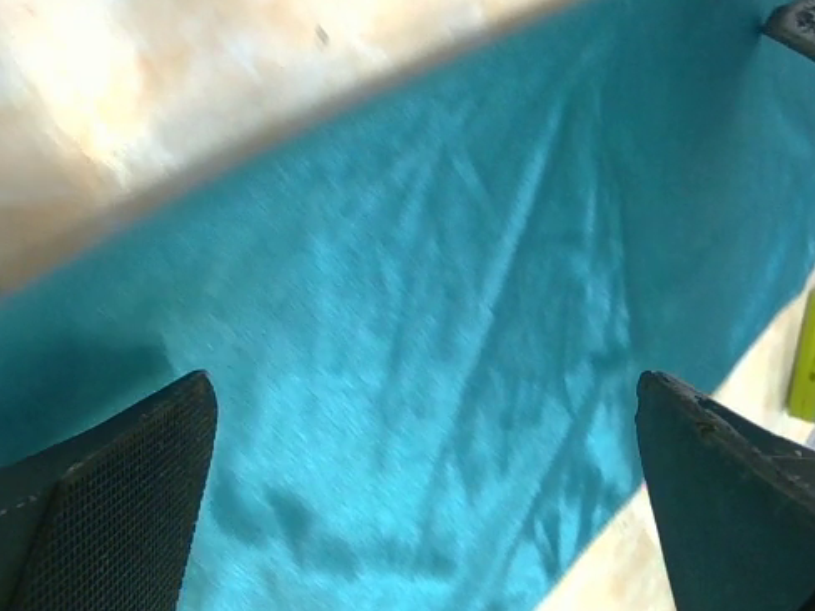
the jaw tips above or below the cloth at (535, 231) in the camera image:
below
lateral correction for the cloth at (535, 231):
right
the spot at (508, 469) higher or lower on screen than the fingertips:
lower
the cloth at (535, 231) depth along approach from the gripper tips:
9 cm
